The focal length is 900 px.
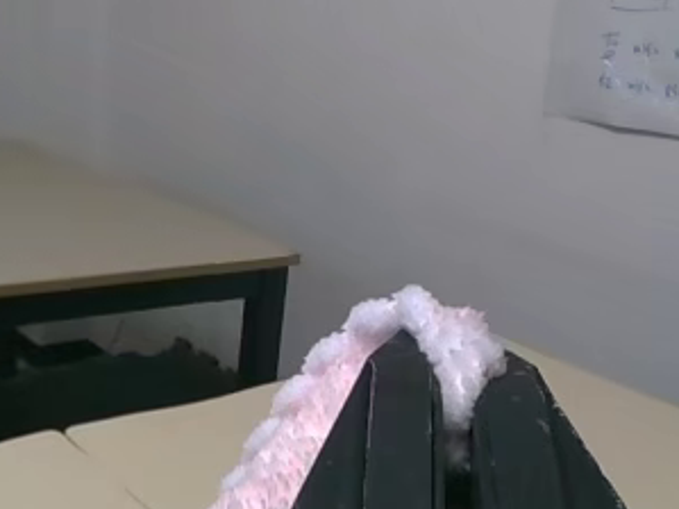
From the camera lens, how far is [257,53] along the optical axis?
1922mm

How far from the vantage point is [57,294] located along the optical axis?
1231 millimetres

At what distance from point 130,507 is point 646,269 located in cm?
95.2

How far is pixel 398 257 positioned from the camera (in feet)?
5.58

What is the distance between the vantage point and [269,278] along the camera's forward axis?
5.045 ft

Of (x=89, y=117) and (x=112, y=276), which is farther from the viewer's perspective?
(x=89, y=117)

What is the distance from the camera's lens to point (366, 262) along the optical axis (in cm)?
175.9

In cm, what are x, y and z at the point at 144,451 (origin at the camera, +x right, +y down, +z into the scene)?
(-16.4, 16.6, 75.1)

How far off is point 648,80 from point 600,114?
9.1 cm

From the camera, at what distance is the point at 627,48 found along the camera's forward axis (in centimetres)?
134.4

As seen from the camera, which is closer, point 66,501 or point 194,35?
point 66,501

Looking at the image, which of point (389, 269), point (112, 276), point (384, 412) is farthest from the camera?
point (389, 269)

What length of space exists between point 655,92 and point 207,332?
1151mm

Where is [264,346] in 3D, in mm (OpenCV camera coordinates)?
(-132, 166, 1597)

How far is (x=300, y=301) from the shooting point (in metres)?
1.90

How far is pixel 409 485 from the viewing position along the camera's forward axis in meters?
0.09

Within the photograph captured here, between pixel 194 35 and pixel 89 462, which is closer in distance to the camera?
pixel 89 462

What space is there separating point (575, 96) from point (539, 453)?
4.566 ft

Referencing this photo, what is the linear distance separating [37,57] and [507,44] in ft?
4.78

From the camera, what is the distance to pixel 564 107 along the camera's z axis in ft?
4.69

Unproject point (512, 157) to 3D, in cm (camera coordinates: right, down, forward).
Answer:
(29.2, -16.1, 150.8)

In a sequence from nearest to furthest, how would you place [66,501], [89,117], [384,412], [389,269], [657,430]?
[384,412]
[66,501]
[657,430]
[389,269]
[89,117]

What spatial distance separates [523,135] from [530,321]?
1.025 ft
